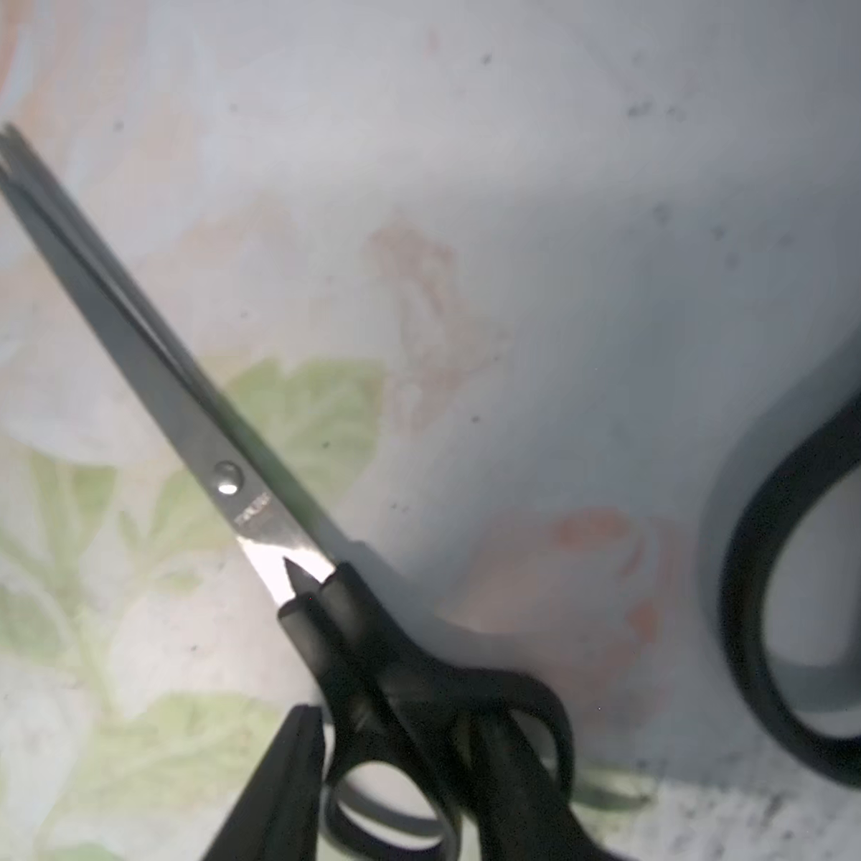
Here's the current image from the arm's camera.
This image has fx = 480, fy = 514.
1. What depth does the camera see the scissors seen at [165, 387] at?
approx. 9.0 centimetres
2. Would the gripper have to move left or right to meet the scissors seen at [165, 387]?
left
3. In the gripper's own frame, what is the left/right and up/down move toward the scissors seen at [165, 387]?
left 4.1 centimetres and up 5.6 centimetres
